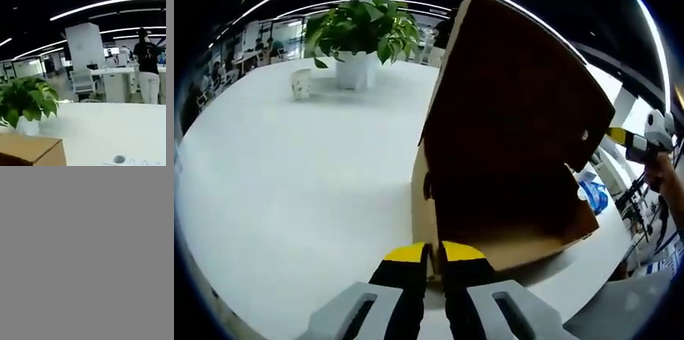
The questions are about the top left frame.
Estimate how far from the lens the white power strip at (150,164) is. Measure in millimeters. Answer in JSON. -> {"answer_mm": 378}
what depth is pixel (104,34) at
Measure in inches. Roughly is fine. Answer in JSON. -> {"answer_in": 266}
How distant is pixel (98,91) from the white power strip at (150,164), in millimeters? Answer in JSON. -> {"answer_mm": 3215}
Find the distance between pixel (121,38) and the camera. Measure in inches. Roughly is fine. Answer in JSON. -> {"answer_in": 262}
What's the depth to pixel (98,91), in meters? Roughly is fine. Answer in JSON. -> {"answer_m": 3.59}
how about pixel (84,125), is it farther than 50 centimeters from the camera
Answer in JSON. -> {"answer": true}
